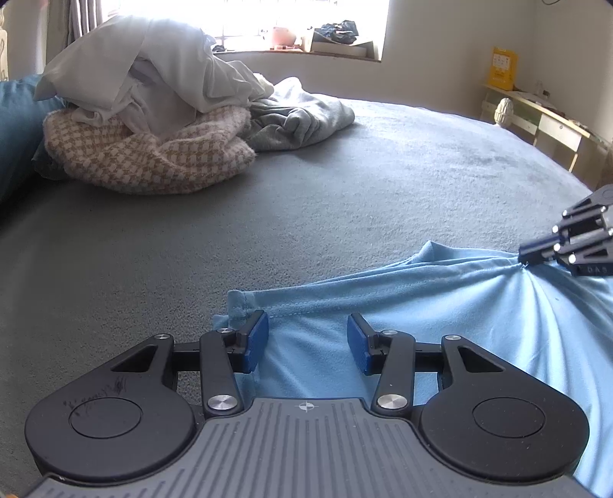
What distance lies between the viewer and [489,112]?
138.3cm

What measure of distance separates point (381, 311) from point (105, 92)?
14.09 inches

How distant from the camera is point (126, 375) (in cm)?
6.6

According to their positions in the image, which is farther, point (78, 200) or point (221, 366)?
point (78, 200)

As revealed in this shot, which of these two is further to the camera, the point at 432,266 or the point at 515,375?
the point at 432,266

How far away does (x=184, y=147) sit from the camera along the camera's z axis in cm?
27.9

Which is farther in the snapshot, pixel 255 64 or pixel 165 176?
pixel 255 64

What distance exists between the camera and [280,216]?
0.265m

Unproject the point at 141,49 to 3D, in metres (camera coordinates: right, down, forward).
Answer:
(-0.209, -0.255, 0.248)

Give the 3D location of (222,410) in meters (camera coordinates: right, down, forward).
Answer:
(-0.021, 0.039, 0.061)

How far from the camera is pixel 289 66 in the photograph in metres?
1.257

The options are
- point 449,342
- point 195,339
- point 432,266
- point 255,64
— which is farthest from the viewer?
point 255,64

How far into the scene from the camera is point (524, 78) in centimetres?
124.2

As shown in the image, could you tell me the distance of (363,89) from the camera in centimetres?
138.1

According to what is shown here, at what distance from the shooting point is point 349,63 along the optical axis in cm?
129.1

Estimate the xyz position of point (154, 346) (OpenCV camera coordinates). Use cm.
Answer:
(-5.4, 3.3, 8.6)

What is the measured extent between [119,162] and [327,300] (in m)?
0.262

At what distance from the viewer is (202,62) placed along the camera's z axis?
1.087 ft

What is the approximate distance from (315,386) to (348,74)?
1588mm

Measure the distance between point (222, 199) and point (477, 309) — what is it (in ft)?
0.838

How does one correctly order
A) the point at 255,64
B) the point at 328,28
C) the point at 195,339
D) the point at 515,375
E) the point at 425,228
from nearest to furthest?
the point at 515,375, the point at 195,339, the point at 425,228, the point at 255,64, the point at 328,28

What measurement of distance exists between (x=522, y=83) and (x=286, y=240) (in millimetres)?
2101

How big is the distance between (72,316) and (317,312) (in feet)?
0.592
